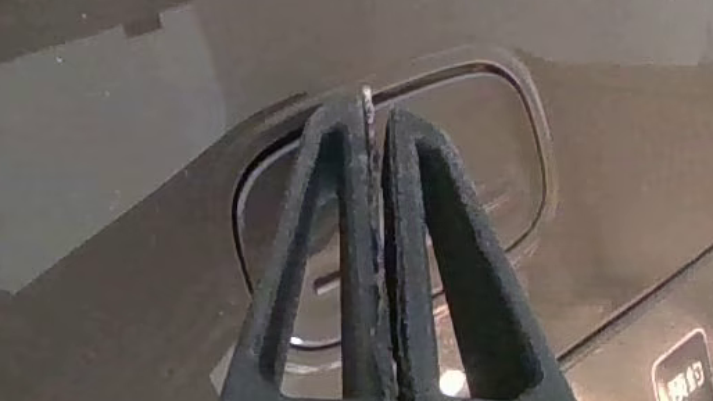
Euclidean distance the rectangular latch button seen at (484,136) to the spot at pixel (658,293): 5.6 cm
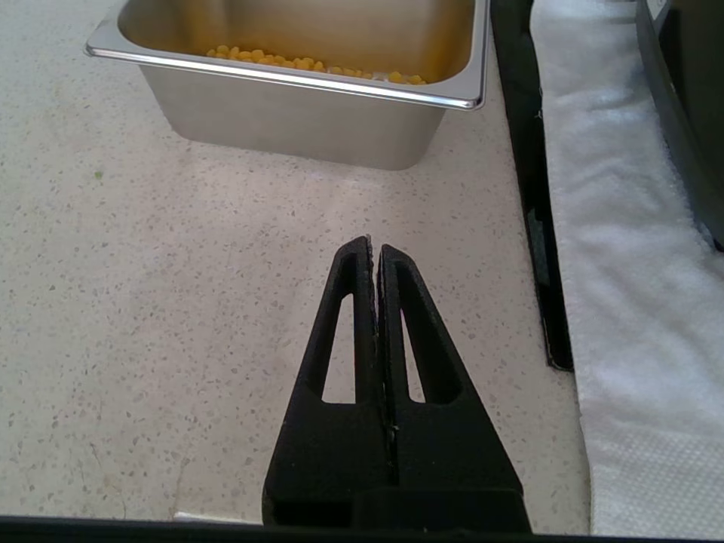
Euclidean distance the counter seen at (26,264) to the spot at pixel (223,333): 14.9 cm
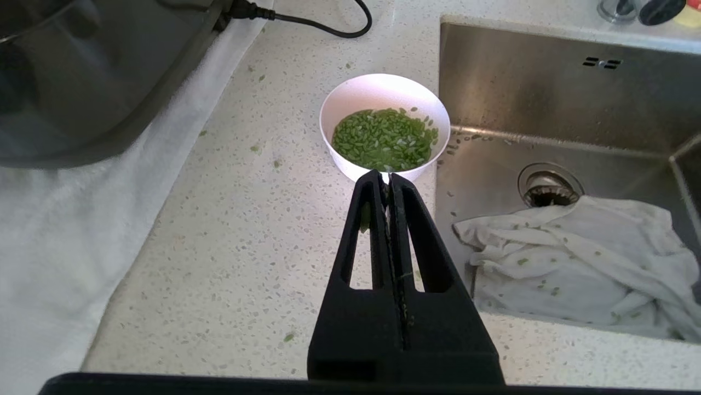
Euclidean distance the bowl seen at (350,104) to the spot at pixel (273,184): 11.9 cm
